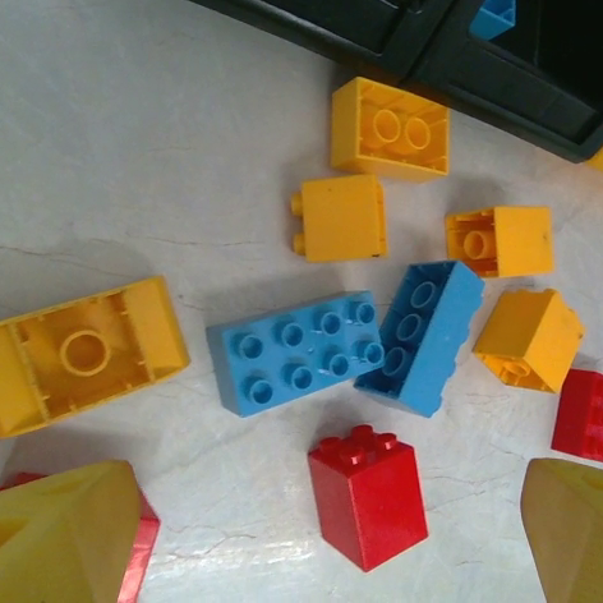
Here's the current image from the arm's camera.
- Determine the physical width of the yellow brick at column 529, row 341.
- 4.3 cm.
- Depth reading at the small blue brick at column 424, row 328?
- 20.9 cm.
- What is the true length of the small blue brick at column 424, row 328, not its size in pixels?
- 6.3 cm.
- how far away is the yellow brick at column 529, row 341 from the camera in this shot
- 23.1 cm.
